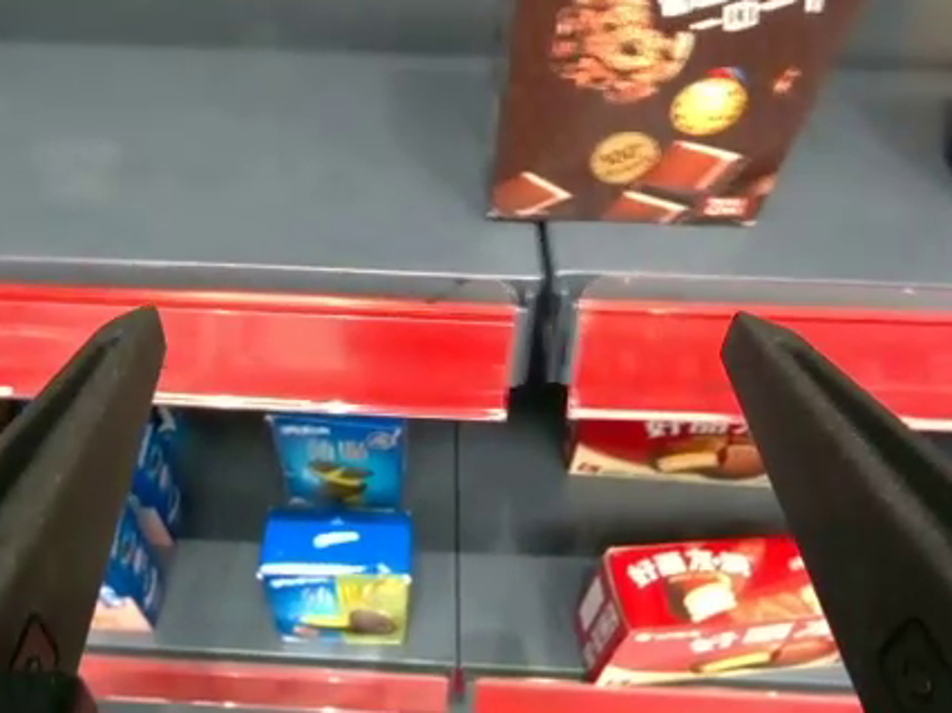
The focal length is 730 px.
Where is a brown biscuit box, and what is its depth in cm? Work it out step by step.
Location: (671, 45)
Edge pixels: (506, 88), (816, 88)
Size in pixels = 816 - 506 = 310 px
Actual size ≈ 8.9 cm
Distance from the camera = focal length * actual size / size in pixels = 730 * 8.9 / 310 = 21.0 cm
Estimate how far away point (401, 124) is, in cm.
29.0
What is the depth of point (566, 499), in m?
0.634
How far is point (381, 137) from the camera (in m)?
0.284
